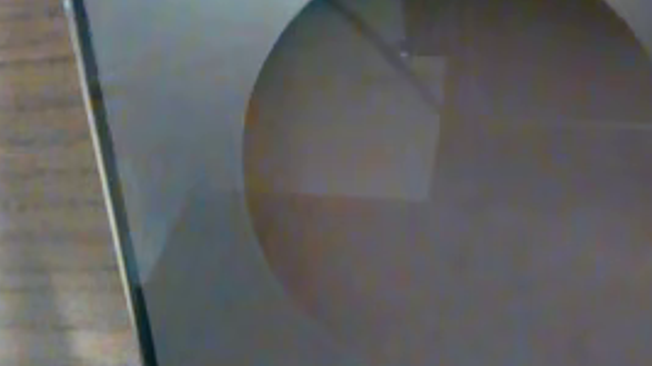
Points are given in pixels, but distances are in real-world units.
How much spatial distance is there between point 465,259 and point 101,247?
44 millimetres

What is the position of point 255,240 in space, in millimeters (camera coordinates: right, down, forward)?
(-8, 7, 94)

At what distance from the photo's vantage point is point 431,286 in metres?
0.09

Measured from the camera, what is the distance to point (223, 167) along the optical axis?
0.306 ft

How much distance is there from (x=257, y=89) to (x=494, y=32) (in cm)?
2.7

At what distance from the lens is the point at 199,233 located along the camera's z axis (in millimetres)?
96

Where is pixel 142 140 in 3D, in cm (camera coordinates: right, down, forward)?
(-2.0, -0.5, 9.5)

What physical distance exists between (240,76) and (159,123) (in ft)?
0.04

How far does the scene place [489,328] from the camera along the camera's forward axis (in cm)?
9.0

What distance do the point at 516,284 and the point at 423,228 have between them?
12 mm

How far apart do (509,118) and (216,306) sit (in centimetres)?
4.1

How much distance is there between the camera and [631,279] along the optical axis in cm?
8.5

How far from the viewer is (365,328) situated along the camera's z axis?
0.09 m

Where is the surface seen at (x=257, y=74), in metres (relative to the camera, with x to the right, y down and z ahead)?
(-0.007, -0.012, 0.090)

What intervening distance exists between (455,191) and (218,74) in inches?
1.15

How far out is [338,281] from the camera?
0.09m

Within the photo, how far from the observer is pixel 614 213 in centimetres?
8.4

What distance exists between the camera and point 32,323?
10.5 centimetres
